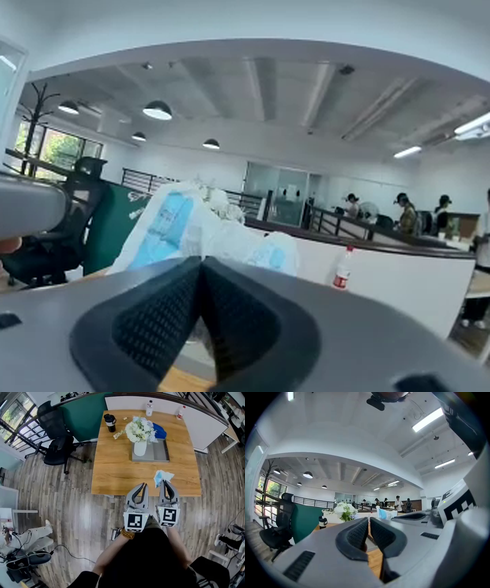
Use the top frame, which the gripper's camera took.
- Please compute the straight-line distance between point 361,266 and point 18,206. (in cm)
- 122.3 centimeters
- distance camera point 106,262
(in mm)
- 1194 millimeters
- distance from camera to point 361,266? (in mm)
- 1006 millimeters
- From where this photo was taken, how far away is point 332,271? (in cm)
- 104.2 centimeters
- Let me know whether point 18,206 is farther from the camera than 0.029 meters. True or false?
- True
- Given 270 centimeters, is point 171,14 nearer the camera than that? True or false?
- True
